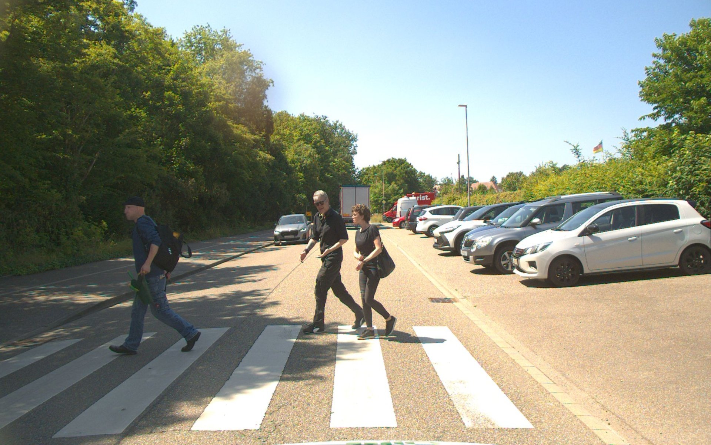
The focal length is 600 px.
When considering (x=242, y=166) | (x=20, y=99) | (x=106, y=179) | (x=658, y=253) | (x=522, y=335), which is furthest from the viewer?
(x=242, y=166)

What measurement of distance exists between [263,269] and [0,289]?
649cm

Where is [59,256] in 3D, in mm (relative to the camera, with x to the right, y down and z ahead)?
(-9514, 1115, 18876)

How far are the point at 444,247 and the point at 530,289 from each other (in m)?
8.53

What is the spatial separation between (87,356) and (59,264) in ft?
42.1

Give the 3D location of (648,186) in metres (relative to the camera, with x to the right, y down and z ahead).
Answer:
(8.38, -0.91, 17.45)

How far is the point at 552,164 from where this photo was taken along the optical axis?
94.5 ft

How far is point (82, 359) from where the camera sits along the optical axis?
6932 millimetres

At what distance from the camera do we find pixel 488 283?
12745 mm

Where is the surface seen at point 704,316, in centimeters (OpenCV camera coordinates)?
(439, 118, 764)

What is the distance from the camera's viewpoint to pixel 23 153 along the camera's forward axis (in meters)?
19.7

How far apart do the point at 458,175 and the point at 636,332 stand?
73.0 m

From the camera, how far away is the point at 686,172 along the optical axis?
15.2m

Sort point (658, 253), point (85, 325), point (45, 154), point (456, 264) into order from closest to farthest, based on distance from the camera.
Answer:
point (85, 325) < point (658, 253) < point (456, 264) < point (45, 154)

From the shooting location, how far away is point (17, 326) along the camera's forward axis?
370 inches

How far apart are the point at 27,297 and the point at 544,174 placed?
24.8 meters

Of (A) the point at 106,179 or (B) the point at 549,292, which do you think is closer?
(B) the point at 549,292

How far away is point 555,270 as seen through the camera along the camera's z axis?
11.5 metres

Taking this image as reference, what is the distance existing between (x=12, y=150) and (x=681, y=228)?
732 inches

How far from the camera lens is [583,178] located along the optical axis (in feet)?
76.5

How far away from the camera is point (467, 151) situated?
4269 cm

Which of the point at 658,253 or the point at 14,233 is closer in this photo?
the point at 658,253

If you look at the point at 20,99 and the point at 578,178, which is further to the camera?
the point at 578,178
